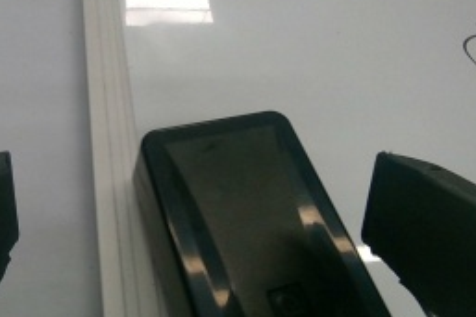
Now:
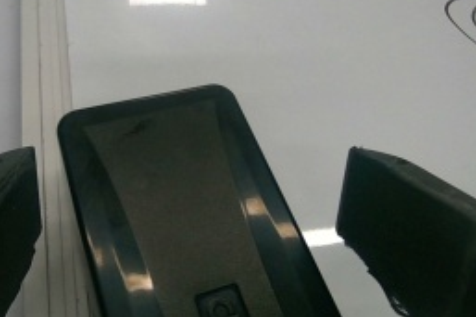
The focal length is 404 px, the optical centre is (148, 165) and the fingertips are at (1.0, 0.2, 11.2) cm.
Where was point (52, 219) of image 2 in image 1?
[124, 224]
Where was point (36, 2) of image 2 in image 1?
[98, 29]
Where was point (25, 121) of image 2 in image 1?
[94, 135]
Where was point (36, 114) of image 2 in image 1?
[103, 129]
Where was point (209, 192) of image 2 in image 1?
[273, 203]
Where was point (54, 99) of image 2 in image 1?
[119, 116]
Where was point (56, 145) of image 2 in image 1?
[126, 158]
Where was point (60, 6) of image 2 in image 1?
[119, 33]
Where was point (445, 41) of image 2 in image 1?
[464, 75]
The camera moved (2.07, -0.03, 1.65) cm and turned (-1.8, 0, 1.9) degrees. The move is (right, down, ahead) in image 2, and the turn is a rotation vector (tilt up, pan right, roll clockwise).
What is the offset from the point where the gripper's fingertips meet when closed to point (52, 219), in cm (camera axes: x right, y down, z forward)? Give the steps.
In image 1: (124, 224)
Lens distortion: small
Corrected for the turn = (124, 224) rotated by (1.8, 0, -1.9) degrees = (126, 212)
Shift in x = 126 - 52 = 74 px
Pixels from centre = 126 - 148 = -22 px
Depth = (focal length * move right - pixels from centre * move ahead) / shift = (404 * 2.07 - (-22) * 1.65) / 74 = (836.28 - (-36.3)) / 74 = 872.58 / 74 = 11.8 cm
Right of the camera = (x - centre x) * depth / focal length = (52 - 148) * 11.8 / 404 = -2.8 cm
Down from the camera = (y - centre y) * depth / focal length = (219 - 165) * 11.8 / 404 = 1.6 cm
Offset = (right, down, depth) - fingertips = (-2.8, 1.6, 11.8) - (1.0, 0.2, 11.2) = (-3.8, 1.4, 0.6) cm
Between the fingers? maybe
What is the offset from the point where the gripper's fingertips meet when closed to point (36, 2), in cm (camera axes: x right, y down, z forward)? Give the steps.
In image 1: (98, 29)
Lens distortion: small
Corrected for the turn = (98, 29) rotated by (1.8, 0, -1.9) degrees = (93, 16)
Shift in x = 93 - 36 = 57 px
Pixels from centre = 93 - 148 = -55 px
Depth = (focal length * move right - pixels from centre * move ahead) / shift = (404 * 2.07 - (-55) * 1.65) / 57 = (836.28 - (-90.75)) / 57 = 927.03 / 57 = 16.3 cm
Right of the camera = (x - centre x) * depth / focal length = (36 - 148) * 16.3 / 404 = -4.5 cm
Down from the camera = (y - centre y) * depth / focal length = (2 - 165) * 16.3 / 404 = -6.6 cm
Offset = (right, down, depth) - fingertips = (-4.5, -6.6, 16.3) - (1.0, 0.2, 11.2) = (-5.5, -6.8, 5.1) cm
Between the fingers? no
